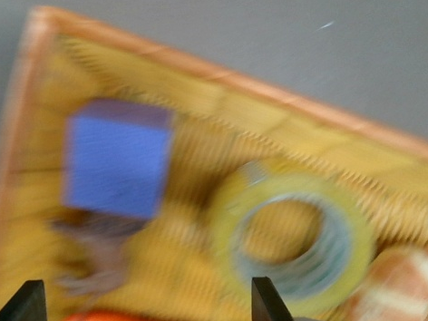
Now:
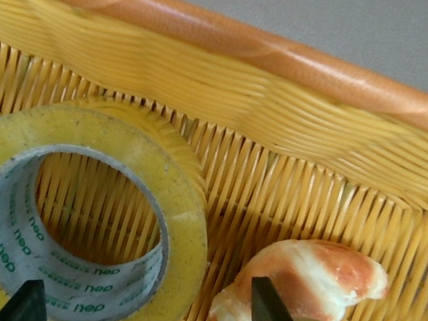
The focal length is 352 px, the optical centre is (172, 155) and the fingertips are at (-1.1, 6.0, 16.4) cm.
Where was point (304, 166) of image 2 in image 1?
[405, 198]
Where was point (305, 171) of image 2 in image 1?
[406, 202]
